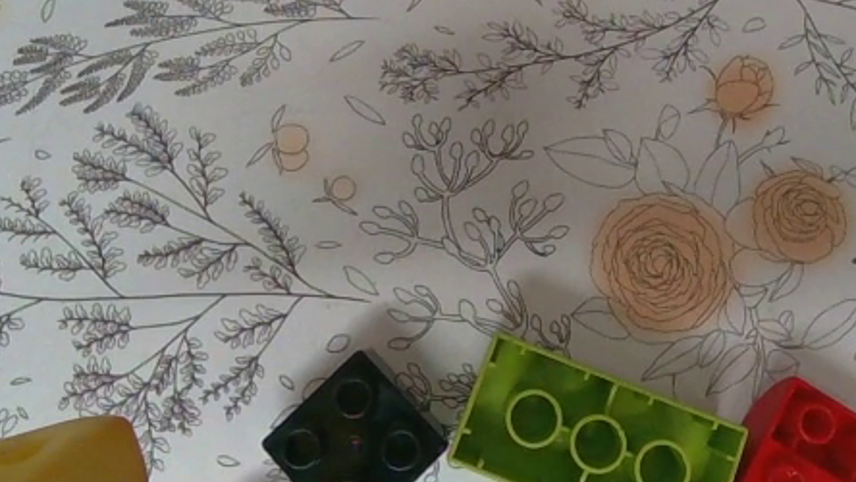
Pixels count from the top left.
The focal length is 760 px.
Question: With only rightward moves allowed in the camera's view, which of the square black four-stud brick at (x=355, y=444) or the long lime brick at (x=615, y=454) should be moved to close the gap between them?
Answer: the square black four-stud brick

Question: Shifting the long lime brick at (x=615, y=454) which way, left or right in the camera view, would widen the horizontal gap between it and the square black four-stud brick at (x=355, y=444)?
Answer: right

